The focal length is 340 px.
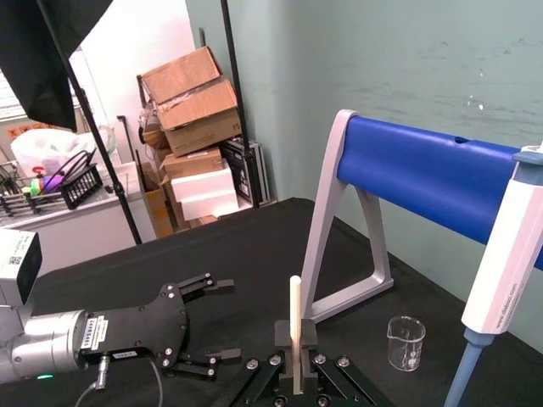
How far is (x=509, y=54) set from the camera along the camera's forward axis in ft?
1.85

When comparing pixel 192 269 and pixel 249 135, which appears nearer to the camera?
pixel 192 269

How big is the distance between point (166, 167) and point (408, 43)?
1.27 m

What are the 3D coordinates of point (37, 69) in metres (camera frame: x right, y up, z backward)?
(-0.648, 0.383, -0.904)

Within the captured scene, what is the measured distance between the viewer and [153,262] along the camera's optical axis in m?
0.64

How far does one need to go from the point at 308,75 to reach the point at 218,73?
2.198 feet

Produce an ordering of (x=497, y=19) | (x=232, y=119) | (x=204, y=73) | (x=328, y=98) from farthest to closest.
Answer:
1. (x=232, y=119)
2. (x=204, y=73)
3. (x=328, y=98)
4. (x=497, y=19)

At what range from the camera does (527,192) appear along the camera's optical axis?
7.30 inches

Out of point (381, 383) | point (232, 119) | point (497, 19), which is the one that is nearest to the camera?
point (381, 383)

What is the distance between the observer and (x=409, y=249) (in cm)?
94.8

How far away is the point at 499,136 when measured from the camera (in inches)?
24.42

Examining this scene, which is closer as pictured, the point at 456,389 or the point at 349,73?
the point at 456,389

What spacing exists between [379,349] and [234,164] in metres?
1.48

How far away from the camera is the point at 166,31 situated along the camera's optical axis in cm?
225.0

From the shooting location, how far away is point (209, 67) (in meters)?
1.63

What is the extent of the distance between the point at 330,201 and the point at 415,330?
0.583ft

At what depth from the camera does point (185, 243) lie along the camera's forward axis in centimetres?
68.6

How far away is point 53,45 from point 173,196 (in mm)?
931

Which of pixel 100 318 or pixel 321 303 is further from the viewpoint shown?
pixel 321 303

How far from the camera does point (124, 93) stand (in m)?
2.30

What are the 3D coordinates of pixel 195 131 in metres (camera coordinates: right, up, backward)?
(-0.408, 0.402, -1.717)

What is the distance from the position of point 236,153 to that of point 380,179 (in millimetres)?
1445

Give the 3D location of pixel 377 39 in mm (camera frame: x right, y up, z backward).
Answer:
(254, 419, -819)
